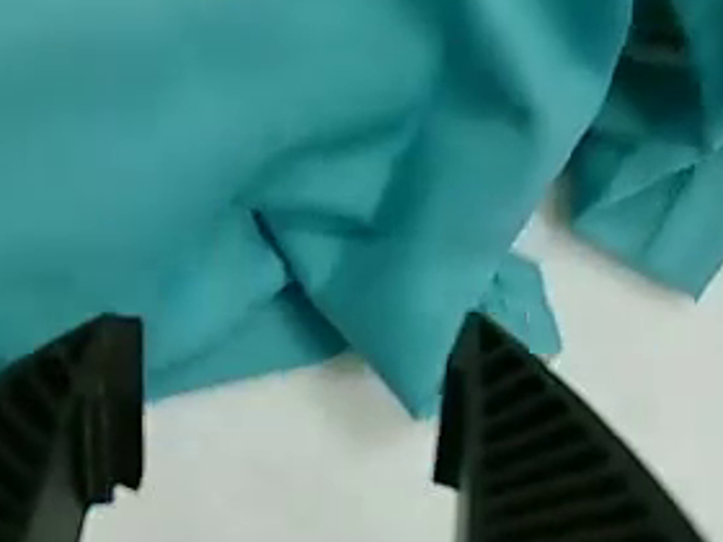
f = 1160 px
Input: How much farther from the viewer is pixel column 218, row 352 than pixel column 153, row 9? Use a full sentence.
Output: The range offset of pixel column 218, row 352 beyond pixel column 153, row 9 is 4.8 cm.
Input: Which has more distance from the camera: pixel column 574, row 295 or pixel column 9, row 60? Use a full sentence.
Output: Checking pixel column 9, row 60 against pixel column 574, row 295, the farther from the camera turns out to be pixel column 574, row 295.
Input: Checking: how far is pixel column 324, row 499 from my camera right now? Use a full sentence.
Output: Relative to the camera, pixel column 324, row 499 sits at a depth of 28.3 cm.
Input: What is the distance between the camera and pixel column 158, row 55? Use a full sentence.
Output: From the lens, pixel column 158, row 55 is about 22.8 cm away.
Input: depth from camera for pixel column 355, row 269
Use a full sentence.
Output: The z-distance from the camera to pixel column 355, row 269 is 26.0 cm.
